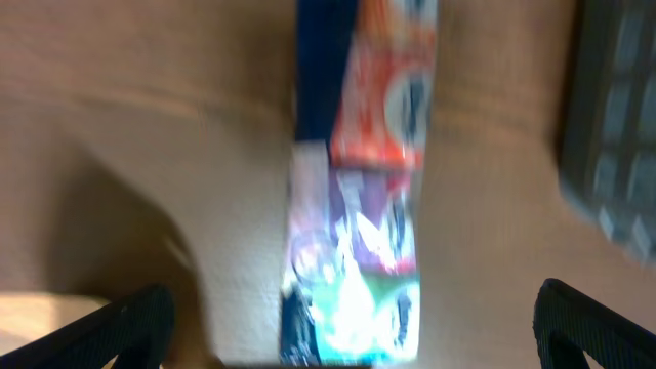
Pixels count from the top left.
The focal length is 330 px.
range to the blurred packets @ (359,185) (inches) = 6.2
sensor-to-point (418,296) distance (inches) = 6.7
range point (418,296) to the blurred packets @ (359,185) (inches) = 2.7
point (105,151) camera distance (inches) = 8.4
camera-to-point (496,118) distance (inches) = 8.6
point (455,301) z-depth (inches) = 9.0
